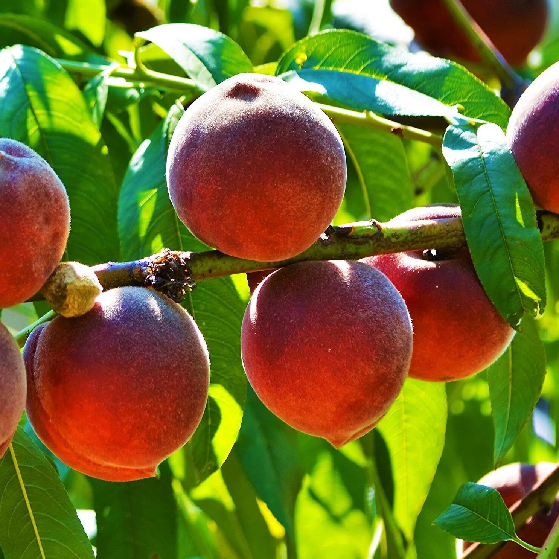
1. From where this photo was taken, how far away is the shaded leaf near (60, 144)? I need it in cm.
approximately 68.4 centimetres
